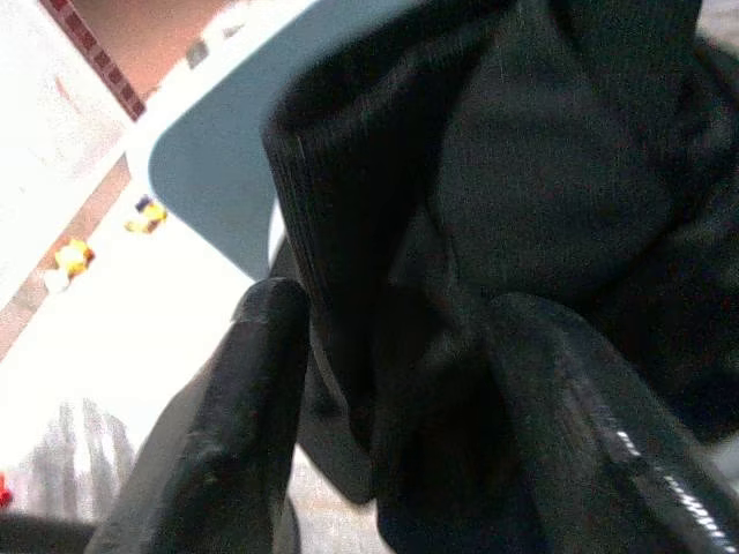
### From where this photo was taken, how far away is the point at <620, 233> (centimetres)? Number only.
9.7

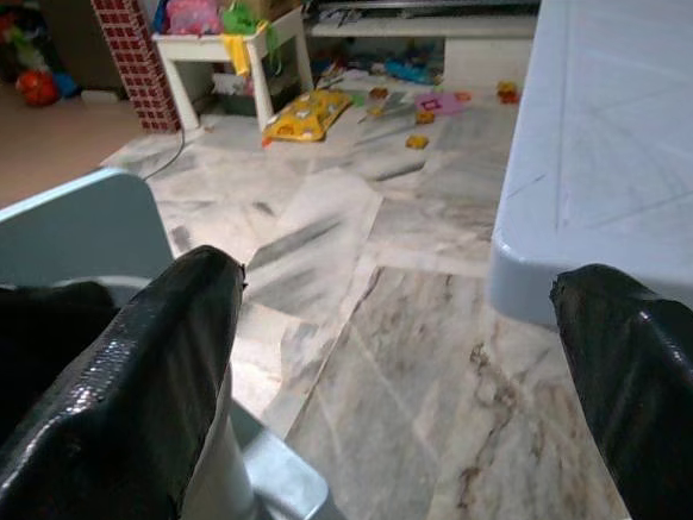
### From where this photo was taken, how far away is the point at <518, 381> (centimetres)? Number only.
97.5

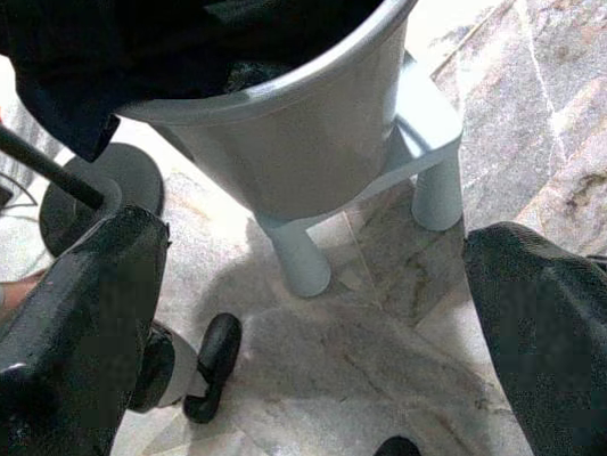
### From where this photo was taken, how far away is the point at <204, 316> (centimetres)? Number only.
85.4

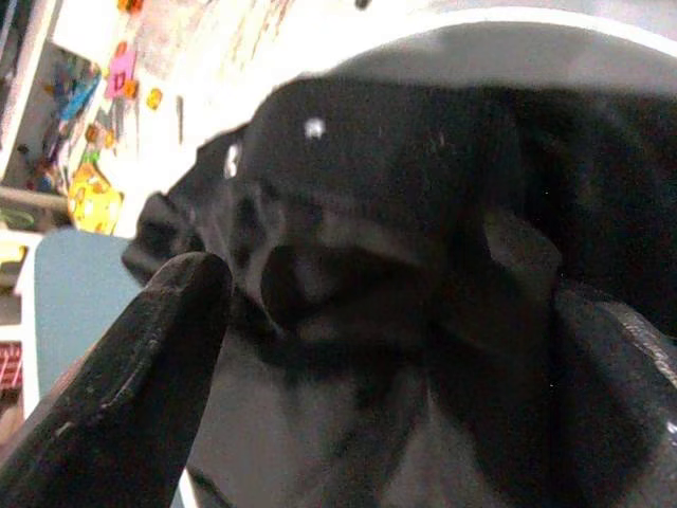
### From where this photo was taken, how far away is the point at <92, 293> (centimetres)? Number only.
36.0

